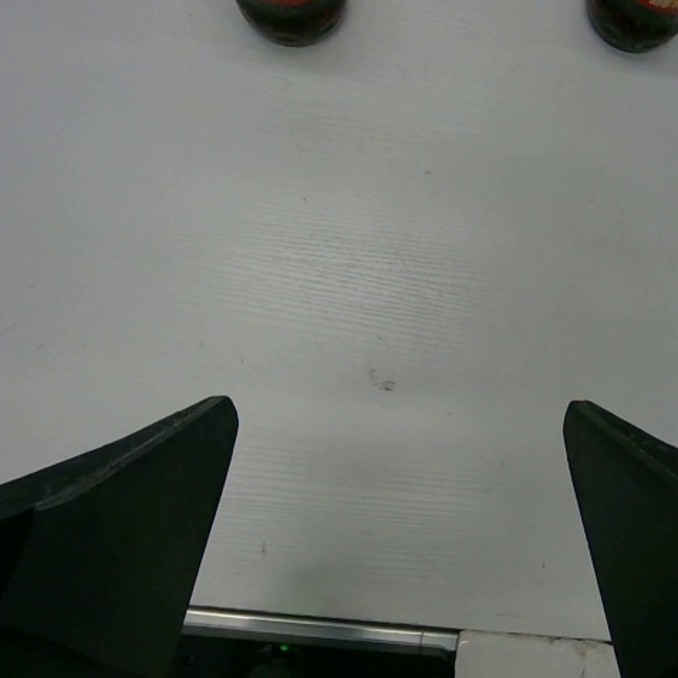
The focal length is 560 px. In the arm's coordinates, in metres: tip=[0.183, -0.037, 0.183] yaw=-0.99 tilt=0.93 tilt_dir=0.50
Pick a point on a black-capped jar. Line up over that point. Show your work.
Black-capped jar: pixel (292, 20)
Going straight down, the gripper lands at: (380, 388)
Offset right in the picture ≈ -0.051 m
Offset up in the picture ≈ 0.200 m
Picture right, in the arm's axes = (cos(yaw), sin(yaw)) = (cos(-0.99), sin(-0.99)) = (0.549, -0.836)
Picture up, in the arm's axes = (-sin(yaw), cos(yaw)) = (0.836, 0.549)
Move = offset right × picture right + offset up × picture up = -0.051 × (0.549, -0.836) + 0.200 × (0.836, 0.549) = (0.139, 0.152) m
Target = tip + move = (0.183, -0.037) + (0.139, 0.152) = (0.322, 0.115) m
Distance to move = √(0.139² + 0.152²) = 0.206 m
Lined up to begin with (within 0.02 m)? 0.206 ≥ 0.02, so no
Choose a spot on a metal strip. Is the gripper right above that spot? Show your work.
Metal strip: pixel (203, 621)
Going straight down, the gripper lands at: (380, 388)
Offset right in the picture ≈ -0.099 m
Offset up in the picture ≈ -0.132 m
Picture right, in the arm's axes = (cos(yaw), sin(yaw)) = (cos(-0.99), sin(-0.99)) = (0.549, -0.836)
Picture up, in the arm's axes = (-sin(yaw), cos(yaw)) = (0.836, 0.549)
Move = offset right × picture right + offset up × picture up = -0.099 × (0.549, -0.836) + (-0.132) × (0.836, 0.549) = (-0.165, 0.010) m
Target = tip + move = (0.183, -0.037) + (-0.165, 0.010) = (0.018, -0.027) m
Distance to move = √((-0.165)² + 0.010²) = 0.165 m
Lined up (within 0.02 m)? 0.165 ≥ 0.02, so no
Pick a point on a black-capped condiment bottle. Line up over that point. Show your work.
Black-capped condiment bottle: pixel (633, 23)
Going straight down, the gripper lands at: (380, 388)
Offset right in the picture ≈ 0.144 m
Offset up in the picture ≈ 0.212 m
Picture right, in the arm's axes = (cos(yaw), sin(yaw)) = (cos(-0.99), sin(-0.99)) = (0.549, -0.836)
Picture up, in the arm's axes = (-sin(yaw), cos(yaw)) = (0.836, 0.549)
Move = offset right × picture right + offset up × picture up = 0.144 × (0.549, -0.836) + 0.212 × (0.836, 0.549) = (0.256, -0.004) m
Target = tip + move = (0.183, -0.037) + (0.256, -0.004) = (0.439, -0.041) m
Distance to move = √(0.256² + (-0.004)²) = 0.256 m
Lined up to begin with (within 0.02 m)? 0.256 ≥ 0.02, so no
